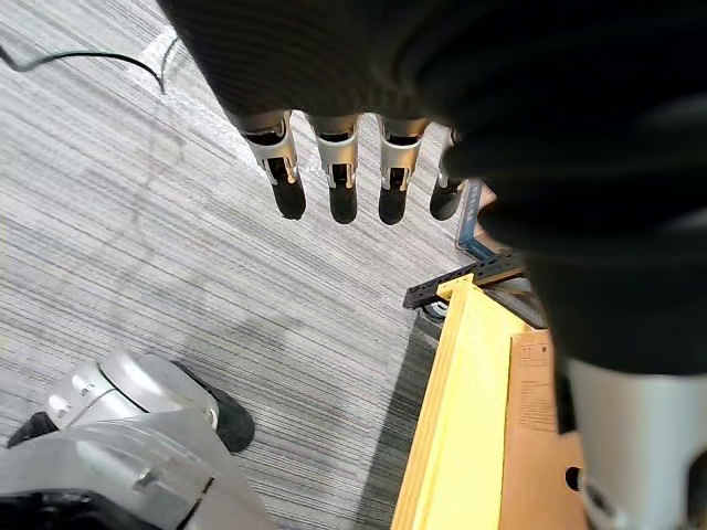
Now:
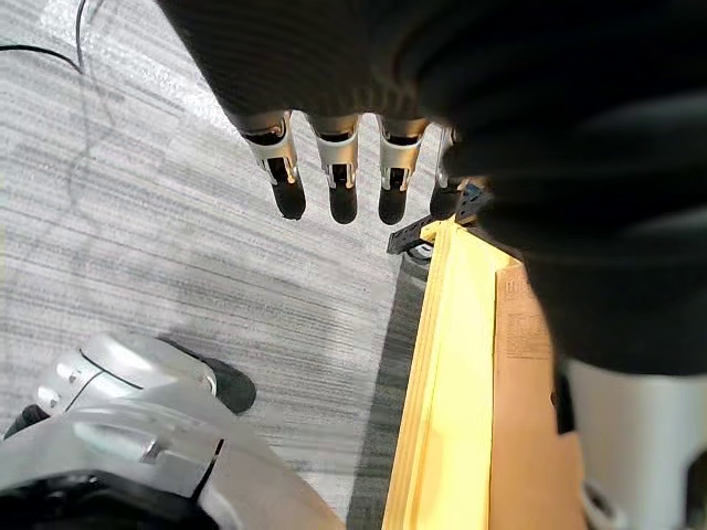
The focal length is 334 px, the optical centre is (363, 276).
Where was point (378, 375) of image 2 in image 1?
[381, 433]
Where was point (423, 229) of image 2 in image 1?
[440, 286]
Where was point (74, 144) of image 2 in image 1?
[134, 174]
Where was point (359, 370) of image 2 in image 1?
[362, 424]
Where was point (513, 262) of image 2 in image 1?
[529, 328]
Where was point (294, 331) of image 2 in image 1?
[302, 373]
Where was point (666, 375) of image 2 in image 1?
on the gripper
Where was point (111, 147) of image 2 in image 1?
[165, 181]
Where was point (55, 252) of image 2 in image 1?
[96, 266]
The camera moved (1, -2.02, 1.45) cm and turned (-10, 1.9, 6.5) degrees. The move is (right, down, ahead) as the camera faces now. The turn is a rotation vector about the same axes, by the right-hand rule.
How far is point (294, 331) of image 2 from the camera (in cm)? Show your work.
Same point in image 1: (302, 373)
Lens distortion: small
Corrected for the turn = (302, 373) rotated by (10, -1.9, -6.5) degrees = (301, 319)
Disparity in y = 319 - 331 = -12 px
Pixels from centre = 319 - 276 = 43 px
Depth = (focal length * move down - pixels from centre * move ahead) / disparity = (334 * (-2.02) - 43 * 1.45) / (-12) = (-674.68 - 62.35) / (-12) = -737.03 / (-12) = 61.4 cm
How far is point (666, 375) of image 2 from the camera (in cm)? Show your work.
Same point in image 1: it moves with the camera, so can't triangulate
Depth ~ 5.6 cm
